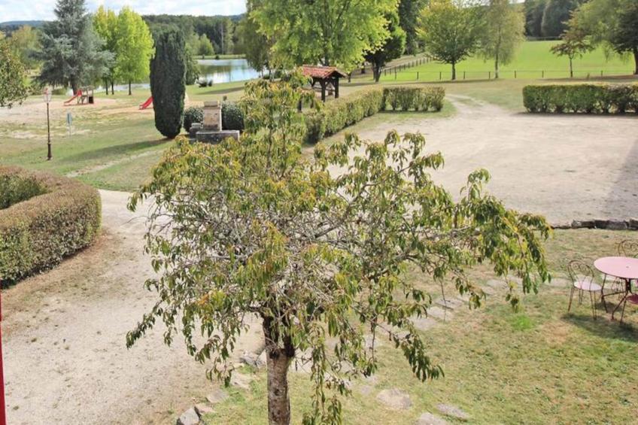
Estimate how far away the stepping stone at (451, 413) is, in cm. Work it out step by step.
Endpoints: (437, 405), (470, 418)
Actual span: about 33.4 cm
Span in pixels = sqrt((470 - 437)^2 + (418 - 405)^2) = 35 px
Focal length: about 550 px
Depth = focal length * actual span / span in pixels = 550 * 33.4 / 35 = 524.9 cm
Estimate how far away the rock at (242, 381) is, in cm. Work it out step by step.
Endpoints: (231, 375), (251, 381)
Actual span: about 22.2 cm
Span in pixels = sqrt((251 - 231)^2 + (381 - 375)^2) = 21 px
Depth = focal length * actual span / span in pixels = 550 * 22.2 / 21 = 581.4 cm
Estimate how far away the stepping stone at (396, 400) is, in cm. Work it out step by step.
Endpoints: (379, 392), (410, 406)
Actual span: about 33.7 cm
Span in pixels = sqrt((410 - 379)^2 + (406 - 392)^2) = 34 px
Depth = focal length * actual span / span in pixels = 550 * 33.7 / 34 = 545.1 cm
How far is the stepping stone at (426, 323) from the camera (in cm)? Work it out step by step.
Endpoints: (413, 324), (437, 323)
Actual span: about 30.1 cm
Span in pixels = sqrt((437 - 413)^2 + (324 - 323)^2) = 24 px
Depth = focal length * actual span / span in pixels = 550 * 30.1 / 24 = 689.8 cm
